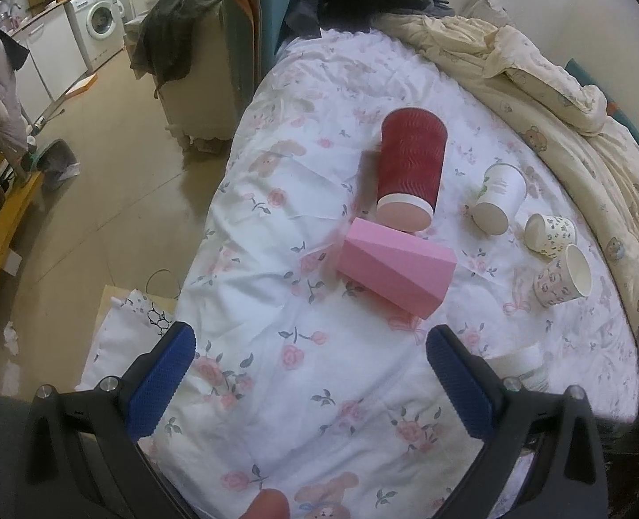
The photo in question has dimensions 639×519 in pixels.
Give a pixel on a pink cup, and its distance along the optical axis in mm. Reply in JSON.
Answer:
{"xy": [394, 268], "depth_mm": 211}

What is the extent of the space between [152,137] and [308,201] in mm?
1114

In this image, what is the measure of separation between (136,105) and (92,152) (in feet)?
1.227

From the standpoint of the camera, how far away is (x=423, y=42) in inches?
20.21

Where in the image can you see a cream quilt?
(551,110)

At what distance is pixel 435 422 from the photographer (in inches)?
7.95

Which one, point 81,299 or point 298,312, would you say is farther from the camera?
point 81,299

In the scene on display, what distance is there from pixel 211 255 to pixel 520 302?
360mm

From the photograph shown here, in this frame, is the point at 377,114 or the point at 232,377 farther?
the point at 377,114

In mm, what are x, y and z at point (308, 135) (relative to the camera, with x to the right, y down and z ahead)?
(-12, -146, 298)

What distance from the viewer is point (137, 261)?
0.737 m

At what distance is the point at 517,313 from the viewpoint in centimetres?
26.4

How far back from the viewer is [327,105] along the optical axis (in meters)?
0.344

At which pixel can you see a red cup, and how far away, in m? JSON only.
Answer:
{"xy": [410, 171], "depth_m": 0.252}

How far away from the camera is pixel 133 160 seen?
35.24 inches

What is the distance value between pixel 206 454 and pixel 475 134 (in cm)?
58.9

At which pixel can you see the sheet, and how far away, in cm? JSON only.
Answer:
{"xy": [308, 406], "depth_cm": 18.6}

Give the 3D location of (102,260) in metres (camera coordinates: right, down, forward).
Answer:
(-0.745, 0.013, 0.721)

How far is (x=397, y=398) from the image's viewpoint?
0.687 ft

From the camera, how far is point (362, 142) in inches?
13.26

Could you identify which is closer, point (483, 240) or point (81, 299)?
point (483, 240)
